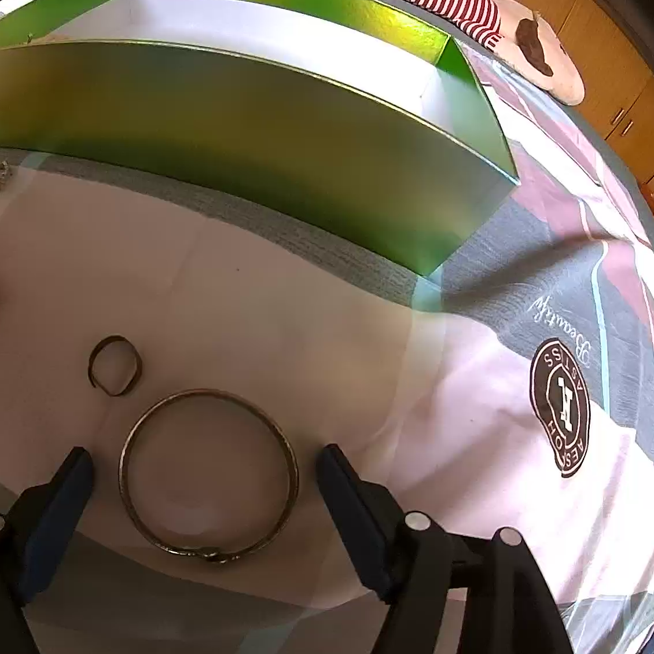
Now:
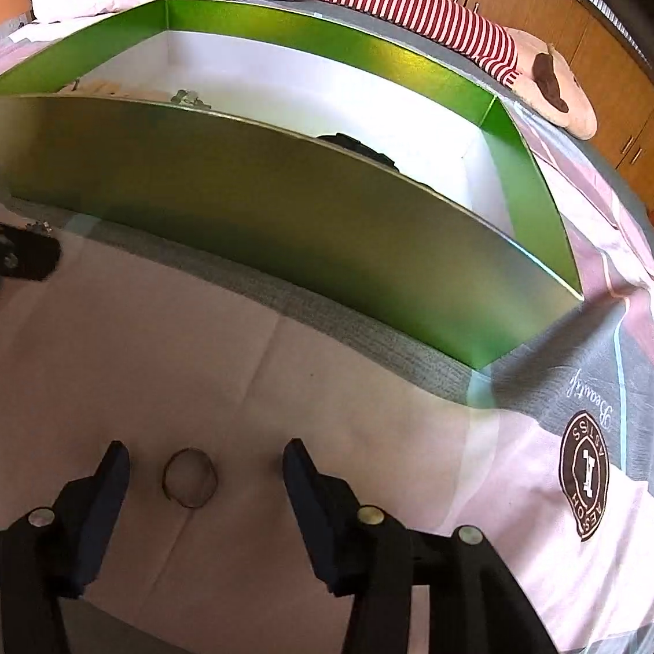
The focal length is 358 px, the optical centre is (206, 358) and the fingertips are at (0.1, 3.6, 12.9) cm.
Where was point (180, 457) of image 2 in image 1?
[107, 346]
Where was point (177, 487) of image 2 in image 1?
[103, 374]
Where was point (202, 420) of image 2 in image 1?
[128, 312]
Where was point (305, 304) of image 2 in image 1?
[232, 206]
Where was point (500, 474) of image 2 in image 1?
[456, 386]
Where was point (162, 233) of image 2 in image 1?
[109, 160]
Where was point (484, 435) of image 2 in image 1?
[430, 337]
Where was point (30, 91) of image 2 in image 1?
out of view
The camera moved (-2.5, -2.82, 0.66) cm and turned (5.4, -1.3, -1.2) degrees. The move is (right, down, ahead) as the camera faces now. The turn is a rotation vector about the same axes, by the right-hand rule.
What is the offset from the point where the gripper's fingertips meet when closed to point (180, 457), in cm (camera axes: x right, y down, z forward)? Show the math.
Match in image 1: (107, 346)
Lens distortion: small
Corrected for the turn = (107, 346) rotated by (-5.4, 1.3, 1.2) degrees = (116, 378)
Disparity in y = 378 - 457 = -79 px
Pixels from centre = 378 - 358 = 20 px
Depth = (focal length · move down - pixels from centre · move ahead) / disparity = (358 · (-2.82) - 20 · 0.66) / (-79) = (-1009.56 - 13.2) / (-79) = -1022.76 / (-79) = 12.9 cm
Right of the camera = (x - centre x) · depth / focal length = (180 - 206) · 12.9 / 358 = -0.9 cm
Down from the camera = (y - centre y) · depth / focal length = (457 - 358) · 12.9 / 358 = 3.6 cm
Offset = (right, down, depth) - fingertips = (-0.9, 3.6, 12.9) - (0.1, 3.6, 12.9) = (-1.0, 0.0, 0.0) cm
If I closed now, would that point be between the fingertips? yes
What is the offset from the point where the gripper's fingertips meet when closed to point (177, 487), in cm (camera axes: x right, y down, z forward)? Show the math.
Match in image 1: (103, 374)
Lens distortion: small
Corrected for the turn = (103, 374) rotated by (-5.4, 1.3, 1.2) degrees = (110, 406)
Disparity in y = 406 - 487 = -81 px
Pixels from centre = 406 - 358 = 48 px
Depth = (focal length · move down - pixels from centre · move ahead) / disparity = (358 · (-2.82) - 48 · 0.66) / (-81) = (-1009.56 - 31.68) / (-81) = -1041.24 / (-81) = 12.9 cm
Right of the camera ≈ -1.1 cm
Down from the camera ≈ 4.8 cm
Offset = (right, down, depth) - fingertips = (-1.1, 4.8, 12.9) - (0.1, 3.6, 12.9) = (-1.2, 1.2, 0.0) cm
If I closed now, would that point be between the fingertips? maybe
